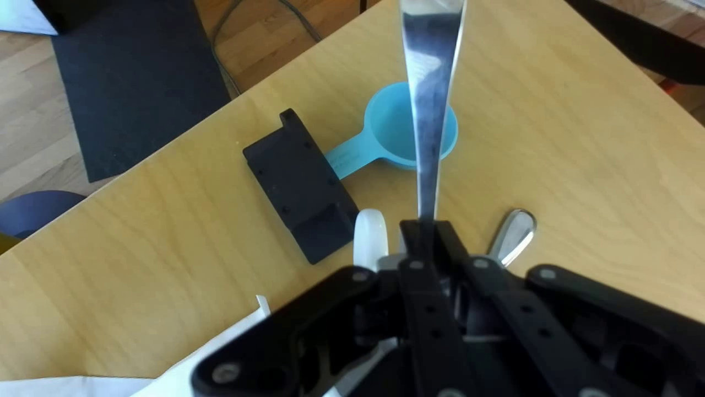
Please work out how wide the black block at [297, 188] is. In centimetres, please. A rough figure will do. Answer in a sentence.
Edge to edge, the black block at [297, 188] spans 4 cm.
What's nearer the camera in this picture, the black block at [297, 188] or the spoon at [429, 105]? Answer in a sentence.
Of the black block at [297, 188] and the spoon at [429, 105], the camera is closer to the spoon.
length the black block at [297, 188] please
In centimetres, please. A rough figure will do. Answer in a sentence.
Tip to tip, the black block at [297, 188] measures about 10 cm.
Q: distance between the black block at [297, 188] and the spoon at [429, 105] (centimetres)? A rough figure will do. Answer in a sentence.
The actual distance between the black block at [297, 188] and the spoon at [429, 105] is close to 12 cm.
